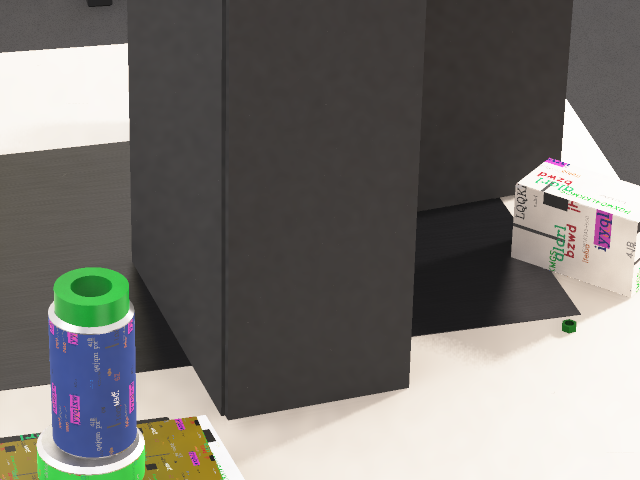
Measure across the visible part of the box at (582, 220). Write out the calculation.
Real size ≈ 10.2 cm
Endpoints: (565, 275), (597, 173)
Size in pixels = √((597 - 565)² + (275 - 173)²) = 107 px
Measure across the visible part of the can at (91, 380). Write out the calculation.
Real size ≈ 6.5 cm
Endpoints: (51, 381), (135, 379)
Size in pixels = √((135 - 51)² + (381 - 379)²) = 84 px
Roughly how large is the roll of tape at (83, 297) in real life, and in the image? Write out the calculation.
Real size ≈ 5.6 cm
Endpoints: (54, 297), (128, 297)
Size in pixels = 128 - 54 = 74 px
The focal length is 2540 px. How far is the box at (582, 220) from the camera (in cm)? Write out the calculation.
Depth = focal length · real size / size in pixels = 2540 · 10.2 / 107 = 242.1 cm
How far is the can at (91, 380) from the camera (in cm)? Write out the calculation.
Depth = focal length · real size / size in pixels = 2540 · 6.5 / 84 = 196.5 cm
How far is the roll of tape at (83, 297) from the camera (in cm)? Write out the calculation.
Depth = focal length · real size / size in pixels = 2540 · 5.6 / 74 = 192.2 cm
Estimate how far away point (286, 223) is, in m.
2.115
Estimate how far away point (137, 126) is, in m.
2.324
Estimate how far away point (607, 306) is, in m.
2.372
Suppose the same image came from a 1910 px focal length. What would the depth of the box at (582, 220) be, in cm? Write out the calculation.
Depth = focal length · real size / size in pixels = 1910 · 10.2 / 107 = 182.1 cm
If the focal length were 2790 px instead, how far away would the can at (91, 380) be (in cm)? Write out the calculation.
Depth = focal length · real size / size in pixels = 2790 · 6.5 / 84 = 215.9 cm
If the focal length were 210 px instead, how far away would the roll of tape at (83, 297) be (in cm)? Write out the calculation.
Depth = focal length · real size / size in pixels = 210 · 5.6 / 74 = 15.9 cm
